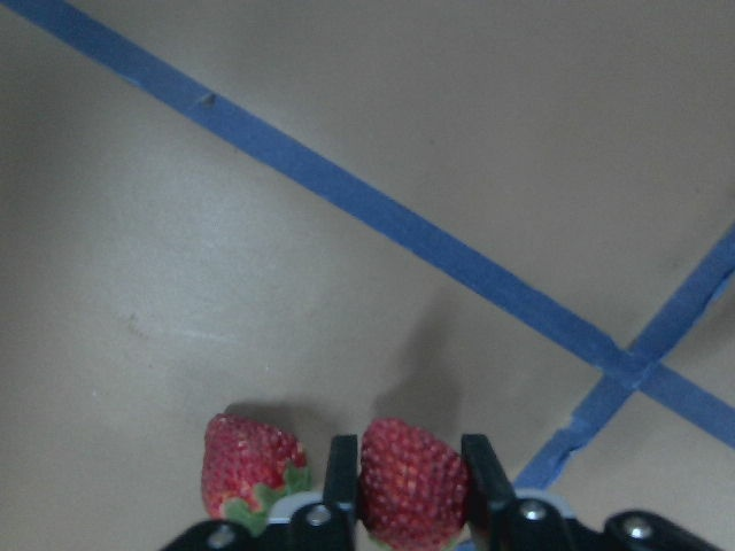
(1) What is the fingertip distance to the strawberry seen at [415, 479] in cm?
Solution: 3.7 cm
